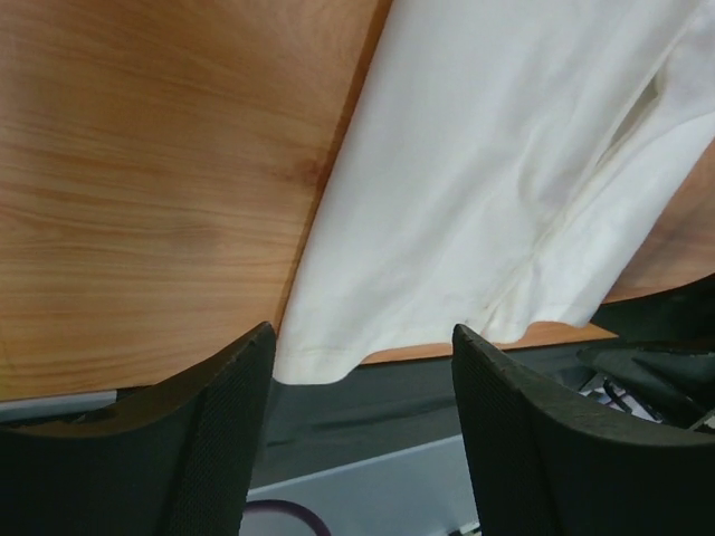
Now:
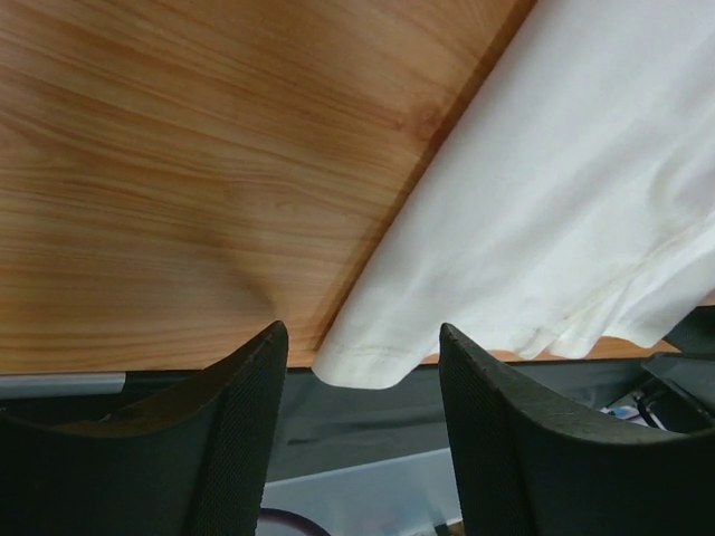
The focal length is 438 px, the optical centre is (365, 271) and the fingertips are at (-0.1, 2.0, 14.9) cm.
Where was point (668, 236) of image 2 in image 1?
[544, 229]
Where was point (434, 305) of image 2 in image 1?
[358, 308]
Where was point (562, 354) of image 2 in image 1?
[497, 340]
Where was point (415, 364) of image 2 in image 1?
[357, 360]
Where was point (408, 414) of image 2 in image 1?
[378, 411]
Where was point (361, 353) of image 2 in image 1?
[305, 354]
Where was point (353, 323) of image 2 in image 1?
[292, 330]
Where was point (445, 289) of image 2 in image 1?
[365, 294]
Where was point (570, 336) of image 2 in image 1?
[500, 323]
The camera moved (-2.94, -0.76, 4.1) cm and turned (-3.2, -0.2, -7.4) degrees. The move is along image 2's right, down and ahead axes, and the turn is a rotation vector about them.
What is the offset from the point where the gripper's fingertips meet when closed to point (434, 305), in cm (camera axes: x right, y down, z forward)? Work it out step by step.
Match in image 1: (358, 308)
Lens distortion: small
With the camera's turn undone = (358, 308) rotated by (3.2, 0.2, 7.4) degrees = (356, 282)
Disparity in x = 356 − 434 = -78 px
Pixels from centre = 356 − 365 = -9 px
Depth = (focal length × move right − pixels from centre × move ahead) ÷ disparity = (438 × (-2.94) − (-9) × 4.1) ÷ (-78) = (-1287.72 − (-36.9)) ÷ (-78) = -1250.82 ÷ (-78) = 16.0 cm
Right of the camera = (x − centre x) × depth ÷ focal length = (434 − 365) × 16.0 ÷ 438 = 2.5 cm
Down from the camera = (y − centre y) × depth ÷ focal length = (305 − 271) × 16.0 ÷ 438 = 1.2 cm
Offset = (right, down, depth) − fingertips = (2.5, 1.2, 16.0) − (-0.1, 2.0, 14.9) = (2.6, -0.8, 1.1) cm
Would the fingertips close on that exact spot? maybe
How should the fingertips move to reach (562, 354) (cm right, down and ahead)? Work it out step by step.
Match in image 1: (497, 340)
Lens distortion: small
With the camera's turn undone = (497, 340) rotated by (3.2, 0.2, 7.4) degrees = (489, 332)
Disparity in x = 489 − 562 = -73 px
Pixels from centre = 489 − 365 = 124 px
Depth = (focal length × move right − pixels from centre × move ahead) ÷ disparity = (438 × (-2.94) − 124 × 4.1) ÷ (-73) = (-1287.72 − 508.4) ÷ (-73) = -1796.12 ÷ (-73) = 24.6 cm
Right of the camera = (x − centre x) × depth ÷ focal length = (562 − 365) × 24.6 ÷ 438 = 11.1 cm
Down from the camera = (y − centre y) × depth ÷ focal length = (354 − 271) × 24.6 ÷ 438 = 4.7 cm
Offset = (right, down, depth) − fingertips = (11.1, 4.7, 24.6) − (-0.1, 2.0, 14.9) = (11.2, 2.7, 9.7) cm
Would the fingertips close on that exact spot? no
